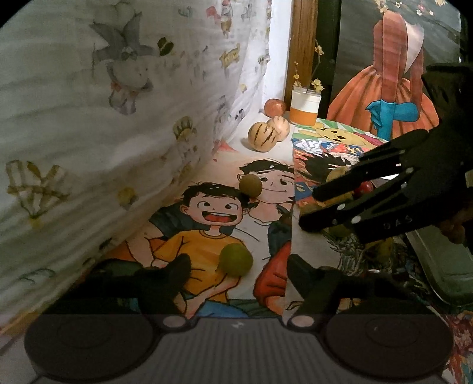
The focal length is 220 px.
For my lab report, what is the width of the small green round fruit at (235,261)?
0.03 meters
In this image, which is closer: the small green round fruit at (235,261) or the painted poster at (385,53)?
Options: the painted poster | the small green round fruit
the small green round fruit
